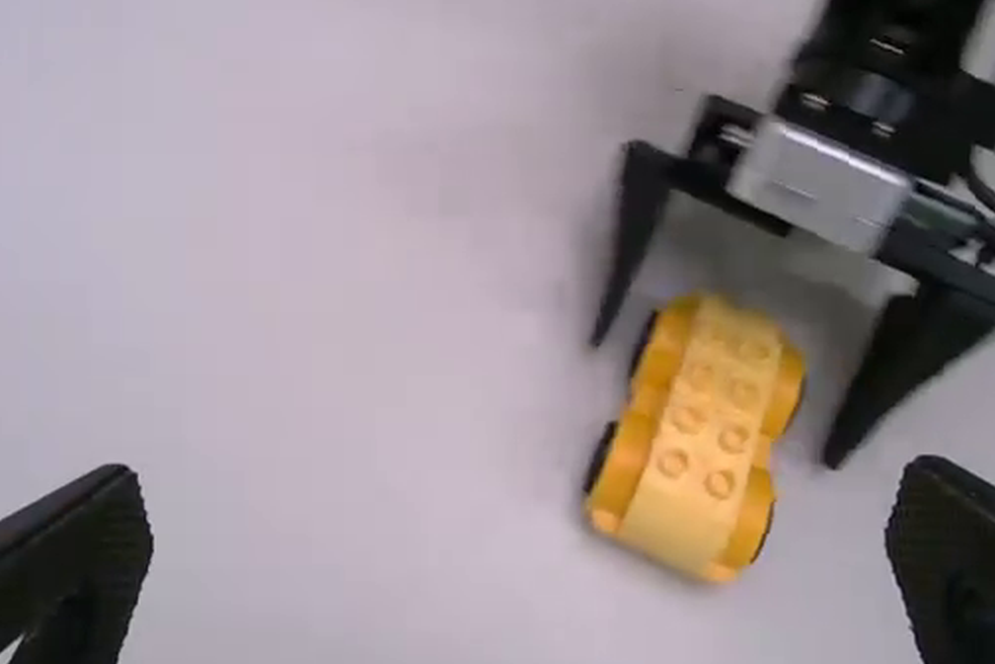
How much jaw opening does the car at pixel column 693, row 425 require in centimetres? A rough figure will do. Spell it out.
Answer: five centimetres
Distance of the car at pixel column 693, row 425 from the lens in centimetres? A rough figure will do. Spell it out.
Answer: twenty-five centimetres
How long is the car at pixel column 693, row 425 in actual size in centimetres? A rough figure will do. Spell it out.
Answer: ten centimetres
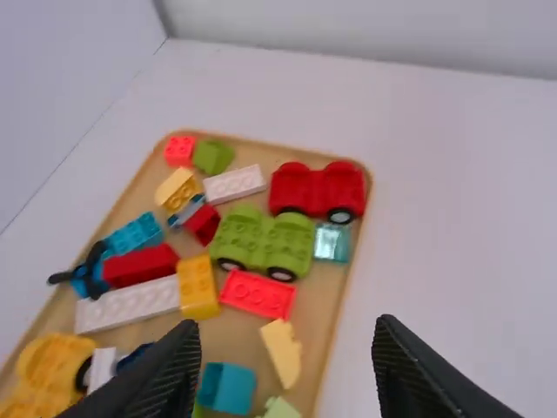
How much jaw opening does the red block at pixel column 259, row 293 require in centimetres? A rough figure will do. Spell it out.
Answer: three centimetres
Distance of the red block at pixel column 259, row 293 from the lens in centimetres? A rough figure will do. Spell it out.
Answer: thirty centimetres
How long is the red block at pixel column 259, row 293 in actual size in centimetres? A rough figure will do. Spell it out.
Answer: six centimetres
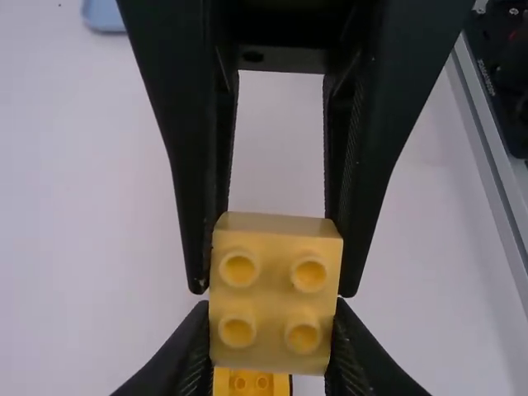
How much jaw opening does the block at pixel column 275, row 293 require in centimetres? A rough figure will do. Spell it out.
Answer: three centimetres
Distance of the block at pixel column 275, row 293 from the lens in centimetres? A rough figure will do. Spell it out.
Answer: eight centimetres
